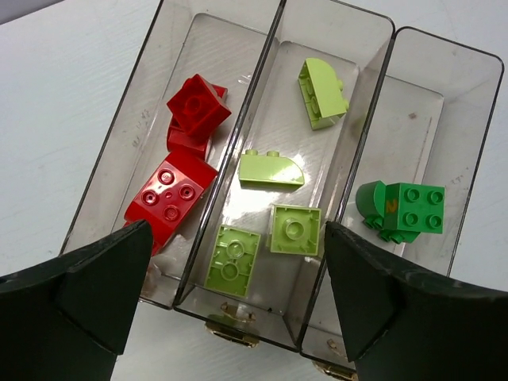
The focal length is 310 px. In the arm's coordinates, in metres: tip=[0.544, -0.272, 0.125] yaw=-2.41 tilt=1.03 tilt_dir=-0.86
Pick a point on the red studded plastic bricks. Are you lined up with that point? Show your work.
Red studded plastic bricks: at (171, 199)
Spot straight below the gripper: (237, 232)
Offset right in the picture ≈ -0.042 m
Offset up in the picture ≈ 0.019 m
Picture right, in the arm's axes = (cos(yaw), sin(yaw)) = (cos(-2.41), sin(-2.41)) = (-0.744, -0.668)
Picture up, in the arm's axes = (-sin(yaw), cos(yaw)) = (0.668, -0.744)
Move = offset right × picture right + offset up × picture up = -0.042 × (-0.744, -0.668) + 0.019 × (0.668, -0.744) = (0.044, 0.014) m
Target = tip + move = (0.544, -0.272) + (0.044, 0.014) = (0.588, -0.258) m
Distance to move = √(0.044² + 0.014²) = 0.046 m
Lined up (within 0.02 m)? 0.046 ≥ 0.02, so no
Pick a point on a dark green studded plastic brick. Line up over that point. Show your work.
Dark green studded plastic brick: at (401, 208)
Spot straight below the gripper: (237, 232)
Offset right in the picture ≈ 0.108 m
Offset up in the picture ≈ 0.015 m
Picture right, in the arm's axes = (cos(yaw), sin(yaw)) = (cos(-2.41), sin(-2.41)) = (-0.744, -0.668)
Picture up, in the arm's axes = (-sin(yaw), cos(yaw)) = (0.668, -0.744)
Move = offset right × picture right + offset up × picture up = 0.108 × (-0.744, -0.668) + 0.015 × (0.668, -0.744) = (-0.070, -0.083) m
Target = tip + move = (0.544, -0.272) + (-0.070, -0.083) = (0.474, -0.355) m
Distance to move = √((-0.070)² + (-0.083)²) = 0.109 m
Lined up to begin with (within 0.02 m)? 0.109 ≥ 0.02, so no
